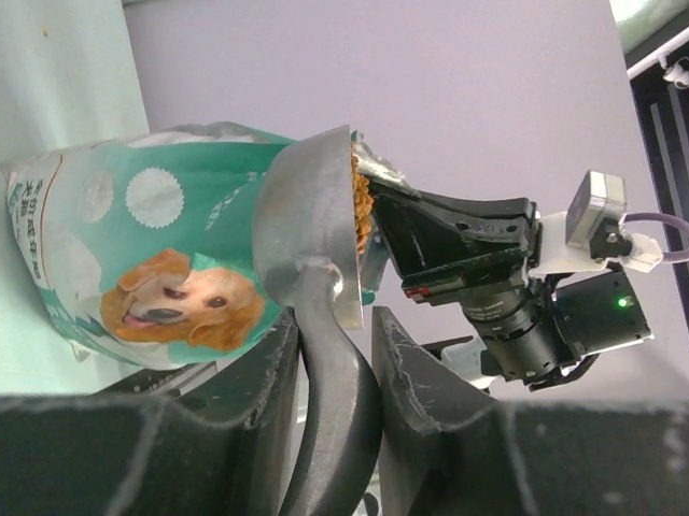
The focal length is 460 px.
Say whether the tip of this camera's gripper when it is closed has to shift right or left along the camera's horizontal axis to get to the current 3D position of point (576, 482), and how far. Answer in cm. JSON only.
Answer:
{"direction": "right", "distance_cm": 1.7}

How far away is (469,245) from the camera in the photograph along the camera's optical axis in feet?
1.073

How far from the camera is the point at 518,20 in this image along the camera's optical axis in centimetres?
92.0

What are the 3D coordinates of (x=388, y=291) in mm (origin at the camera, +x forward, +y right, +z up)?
(900, 84, -66)

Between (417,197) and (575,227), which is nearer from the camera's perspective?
(575,227)

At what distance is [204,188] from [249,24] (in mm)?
726

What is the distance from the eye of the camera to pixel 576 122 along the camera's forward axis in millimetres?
918

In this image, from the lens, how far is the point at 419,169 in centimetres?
91.7

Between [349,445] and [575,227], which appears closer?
[349,445]

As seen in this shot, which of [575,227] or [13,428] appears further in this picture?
[575,227]

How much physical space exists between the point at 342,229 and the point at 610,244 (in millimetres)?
218

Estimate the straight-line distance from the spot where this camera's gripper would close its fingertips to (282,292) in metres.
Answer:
0.022

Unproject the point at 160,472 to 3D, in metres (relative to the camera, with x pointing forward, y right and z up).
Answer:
(0.040, -0.016, -0.019)

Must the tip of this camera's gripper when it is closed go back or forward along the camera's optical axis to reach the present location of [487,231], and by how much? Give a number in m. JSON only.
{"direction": "forward", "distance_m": 0.171}

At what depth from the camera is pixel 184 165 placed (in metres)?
0.341

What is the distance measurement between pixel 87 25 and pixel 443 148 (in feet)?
2.082

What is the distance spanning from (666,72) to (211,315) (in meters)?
2.809

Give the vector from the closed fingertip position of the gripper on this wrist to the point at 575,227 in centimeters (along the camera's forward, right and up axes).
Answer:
(15.0, 15.1, 3.9)

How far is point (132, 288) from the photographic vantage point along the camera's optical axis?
0.336 metres

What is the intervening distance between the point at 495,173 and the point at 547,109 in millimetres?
167

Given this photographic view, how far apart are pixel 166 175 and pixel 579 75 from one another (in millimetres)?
887

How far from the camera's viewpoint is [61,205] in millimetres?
382

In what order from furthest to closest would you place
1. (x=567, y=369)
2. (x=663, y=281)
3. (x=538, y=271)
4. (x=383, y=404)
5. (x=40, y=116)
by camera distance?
1. (x=663, y=281)
2. (x=40, y=116)
3. (x=567, y=369)
4. (x=538, y=271)
5. (x=383, y=404)

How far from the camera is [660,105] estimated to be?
2.479 meters

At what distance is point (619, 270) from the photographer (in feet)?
1.122

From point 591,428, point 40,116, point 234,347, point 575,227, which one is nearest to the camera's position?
point 591,428

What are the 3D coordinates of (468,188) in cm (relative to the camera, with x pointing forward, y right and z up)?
(91.6, 24.6, 13.7)
